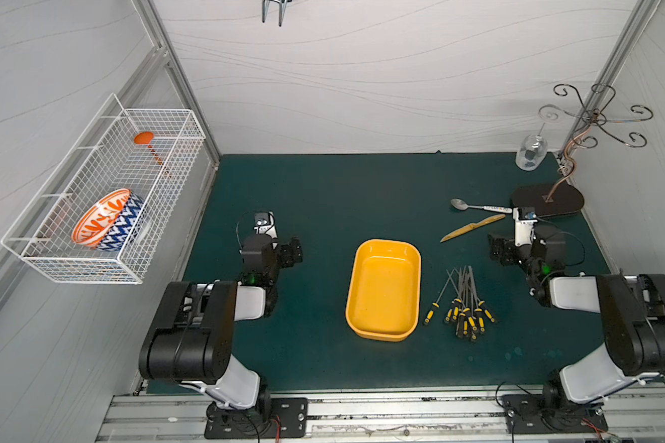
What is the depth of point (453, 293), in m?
0.918
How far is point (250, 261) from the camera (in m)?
0.726
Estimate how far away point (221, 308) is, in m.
0.489
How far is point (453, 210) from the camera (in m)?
1.101
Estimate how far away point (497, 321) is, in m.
0.868
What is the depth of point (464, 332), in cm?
84.8
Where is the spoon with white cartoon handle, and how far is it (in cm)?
(455, 203), 109.5 cm
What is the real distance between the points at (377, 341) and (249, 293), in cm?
34.0
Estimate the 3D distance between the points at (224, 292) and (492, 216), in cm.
78.3
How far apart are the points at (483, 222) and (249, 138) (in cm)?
78.6
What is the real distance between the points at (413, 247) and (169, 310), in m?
0.585
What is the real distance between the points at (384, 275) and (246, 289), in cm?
40.0
